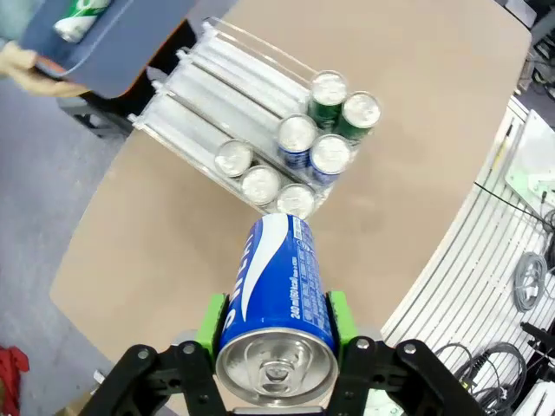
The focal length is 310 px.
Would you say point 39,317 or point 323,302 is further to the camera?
point 39,317

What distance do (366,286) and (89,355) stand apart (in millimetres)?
1703

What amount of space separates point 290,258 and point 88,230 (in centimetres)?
56.0

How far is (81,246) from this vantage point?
55.5 cm

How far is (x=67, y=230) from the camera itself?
148.4 centimetres

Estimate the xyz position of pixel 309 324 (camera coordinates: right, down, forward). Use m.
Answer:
(0.011, 0.043, 0.111)

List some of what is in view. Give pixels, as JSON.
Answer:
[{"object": "white-and-clear dispenser", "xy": [209, 87]}]

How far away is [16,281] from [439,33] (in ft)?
7.912

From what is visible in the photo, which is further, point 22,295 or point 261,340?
point 22,295

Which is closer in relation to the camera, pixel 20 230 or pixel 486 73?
pixel 486 73

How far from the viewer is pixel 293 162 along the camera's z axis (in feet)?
1.494

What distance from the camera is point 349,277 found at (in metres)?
0.518

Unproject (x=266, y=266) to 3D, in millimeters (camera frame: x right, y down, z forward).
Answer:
(-6, 27, 149)

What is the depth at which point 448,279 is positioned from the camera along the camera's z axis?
0.631 m

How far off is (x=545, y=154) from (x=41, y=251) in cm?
234.7

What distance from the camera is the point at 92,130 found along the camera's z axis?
1424 millimetres

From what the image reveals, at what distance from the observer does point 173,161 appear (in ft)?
1.792

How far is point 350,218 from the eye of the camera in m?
0.522
